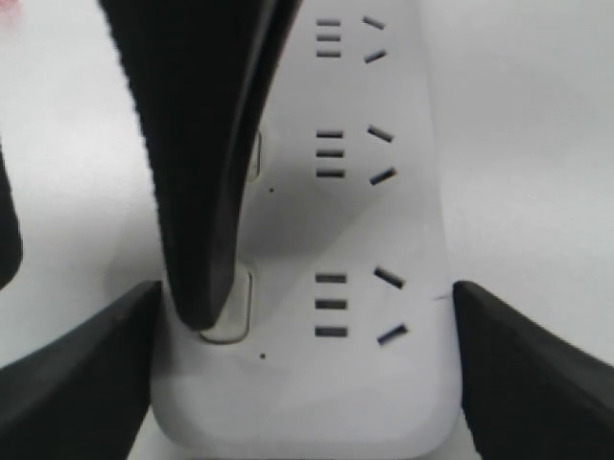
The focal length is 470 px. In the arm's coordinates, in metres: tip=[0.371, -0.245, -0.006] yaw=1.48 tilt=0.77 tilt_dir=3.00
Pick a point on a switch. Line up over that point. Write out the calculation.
Switch: at (240, 308)
Where the gripper would land: (311, 334)
Offset right in the picture ≈ -0.017 m
Offset up in the picture ≈ 0.003 m
Picture right, in the arm's axes = (cos(yaw), sin(yaw)) = (cos(1.48), sin(1.48)) = (0.091, 0.996)
Picture up, in the arm's axes = (-sin(yaw), cos(yaw)) = (-0.996, 0.091)
Move = offset right × picture right + offset up × picture up = -0.017 × (0.091, 0.996) + 0.003 × (-0.996, 0.091) = (-0.005, -0.017) m
Goal = tip + move = (0.371, -0.245) + (-0.005, -0.017) = (0.366, -0.262) m
Distance to move = √((-0.005)² + (-0.017)²) = 0.018 m
Lined up before the move (within 0.02 m)? 0.018 < 0.02, so yes
